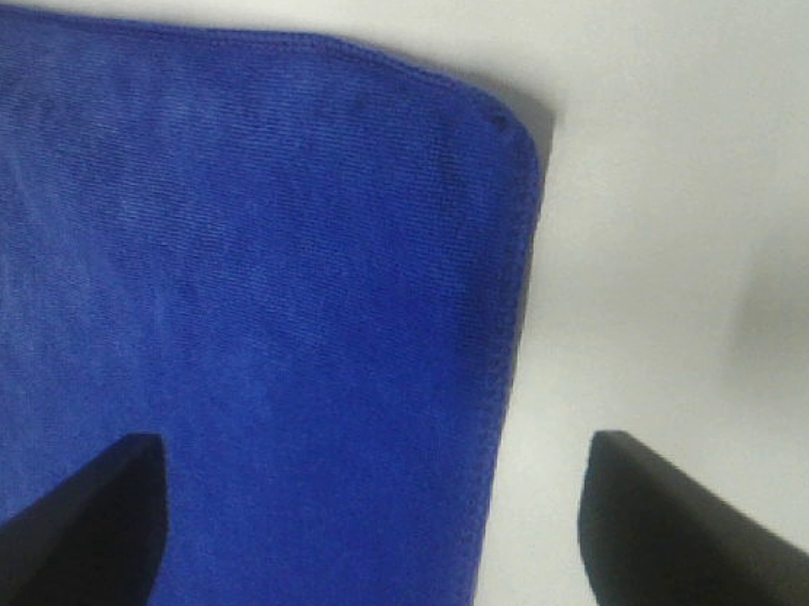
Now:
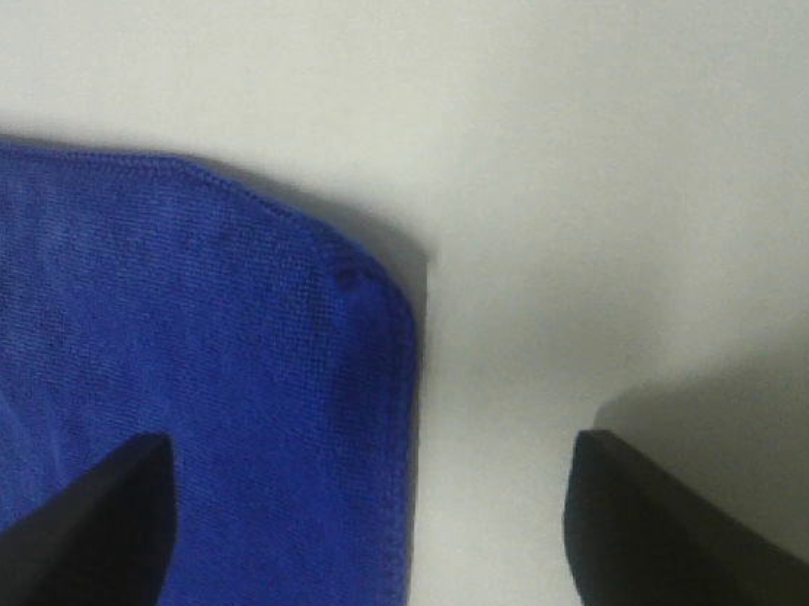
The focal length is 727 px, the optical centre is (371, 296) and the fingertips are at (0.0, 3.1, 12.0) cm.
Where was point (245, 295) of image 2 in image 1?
[379, 155]
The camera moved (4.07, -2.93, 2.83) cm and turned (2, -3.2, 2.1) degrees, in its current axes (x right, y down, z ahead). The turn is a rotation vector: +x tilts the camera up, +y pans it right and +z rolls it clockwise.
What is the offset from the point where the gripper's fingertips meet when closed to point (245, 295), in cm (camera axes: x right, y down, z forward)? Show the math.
Same point in image 1: (379, 155)
Lens distortion: small
Corrected for the turn = (379, 155) rotated by (-2, 3.2, -2.1) degrees = (415, 180)
Shift in x = 415 − 245 = 170 px
Pixels from centre = 415 − 371 = 44 px
Depth = (focal length × move right − pixels from centre × move ahead) ÷ shift = (727 × 4.07 − 44 × 2.83) ÷ 170 = (2958.89 − 124.52) ÷ 170 = 2834.37 ÷ 170 = 16.7 cm
Right of the camera = (x − centre x) × depth ÷ focal length = (245 − 371) × 16.7 ÷ 727 = -2.9 cm
Down from the camera = (y − centre y) × depth ÷ focal length = (295 − 296) × 16.7 ÷ 727 = 0.0 cm
From the fingertips = (right, down, depth) − fingertips = (-2.9, 0.0, 16.7) − (0.0, 3.1, 12.0) = (-2.9, -3.1, 4.7) cm
Would the fingertips close on that exact spot? no
